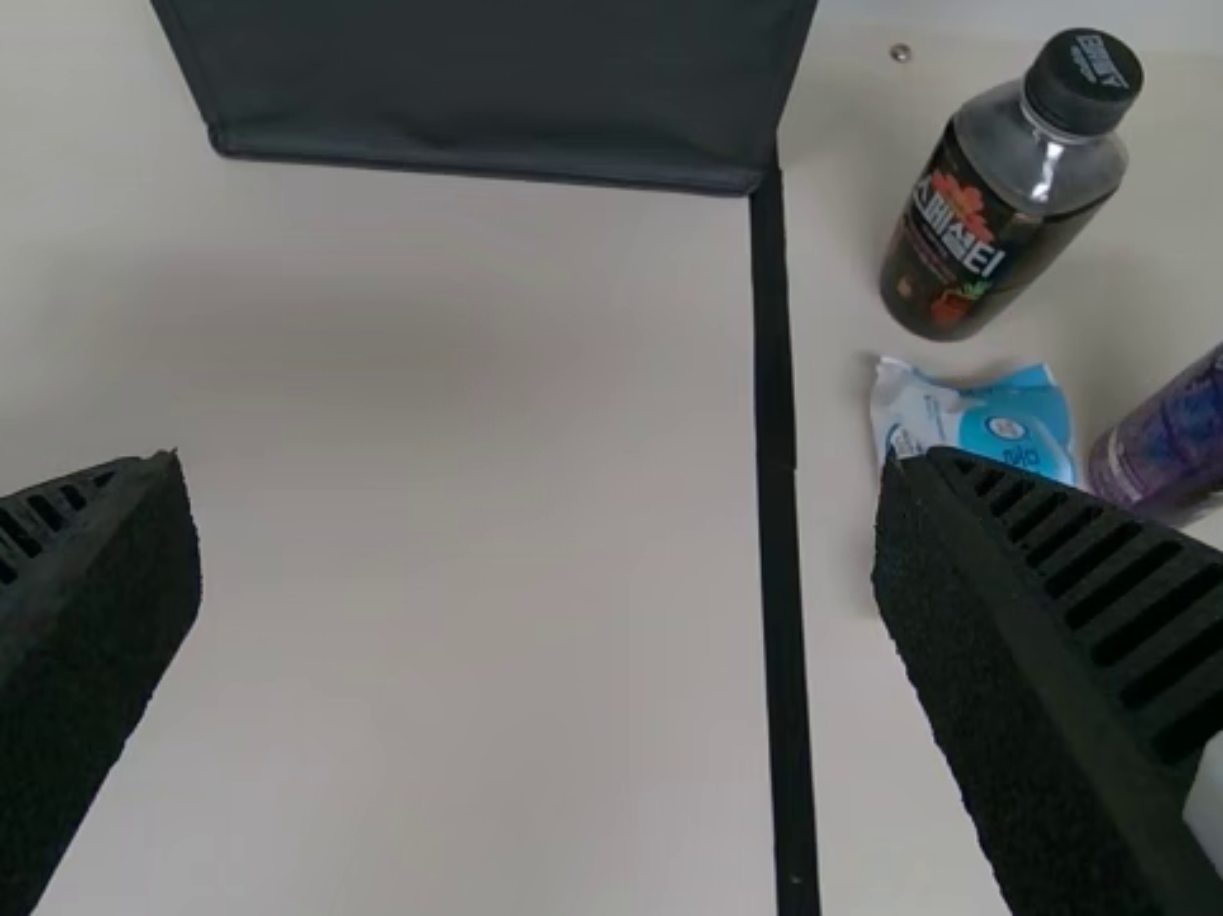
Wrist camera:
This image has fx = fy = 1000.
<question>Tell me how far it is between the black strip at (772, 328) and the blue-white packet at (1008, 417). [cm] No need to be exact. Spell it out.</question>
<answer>thirteen centimetres</answer>
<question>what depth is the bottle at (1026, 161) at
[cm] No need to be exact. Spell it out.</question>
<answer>forty centimetres</answer>
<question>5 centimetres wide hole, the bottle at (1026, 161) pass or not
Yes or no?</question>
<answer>no</answer>
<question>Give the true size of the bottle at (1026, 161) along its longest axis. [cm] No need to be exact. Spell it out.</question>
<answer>sixteen centimetres</answer>
